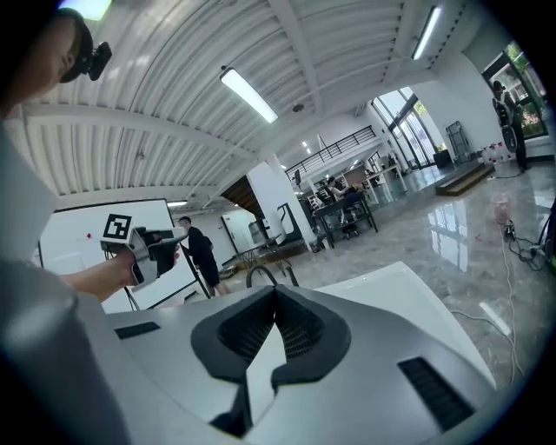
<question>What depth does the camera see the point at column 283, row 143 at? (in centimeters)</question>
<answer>292.7 cm</answer>
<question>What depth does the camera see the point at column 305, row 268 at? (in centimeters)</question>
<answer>239.4 cm</answer>
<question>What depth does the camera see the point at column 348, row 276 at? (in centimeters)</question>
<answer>151.7 cm</answer>
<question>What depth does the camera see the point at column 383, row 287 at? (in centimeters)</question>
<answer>51.3 cm</answer>
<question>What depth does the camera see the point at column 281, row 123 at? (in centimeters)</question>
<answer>252.0 cm</answer>
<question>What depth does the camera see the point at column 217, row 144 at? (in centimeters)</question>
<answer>214.7 cm</answer>
